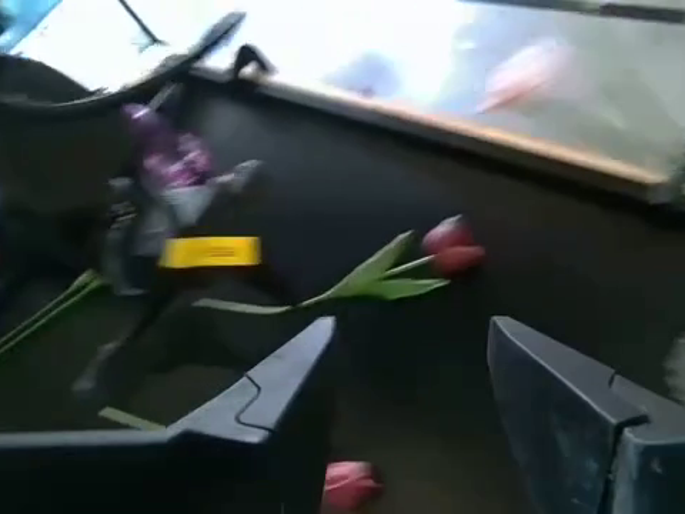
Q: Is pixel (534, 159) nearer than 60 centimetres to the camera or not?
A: yes
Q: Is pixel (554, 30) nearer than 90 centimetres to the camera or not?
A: yes
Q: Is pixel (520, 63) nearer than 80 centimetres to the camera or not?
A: yes
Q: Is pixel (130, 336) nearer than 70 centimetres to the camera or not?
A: yes
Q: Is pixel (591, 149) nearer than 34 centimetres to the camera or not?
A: no
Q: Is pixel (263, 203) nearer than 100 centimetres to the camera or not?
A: yes
